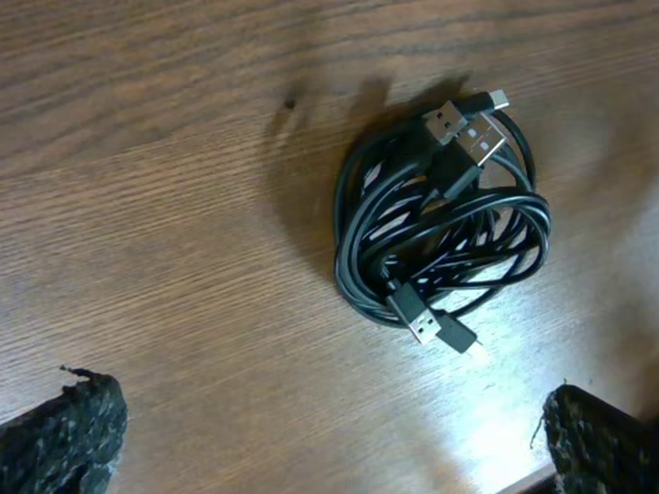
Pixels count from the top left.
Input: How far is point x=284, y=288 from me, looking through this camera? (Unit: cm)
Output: 20.1 cm.
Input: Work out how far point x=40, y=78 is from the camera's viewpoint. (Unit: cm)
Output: 14.5 cm.
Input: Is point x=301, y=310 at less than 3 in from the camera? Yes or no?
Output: No.
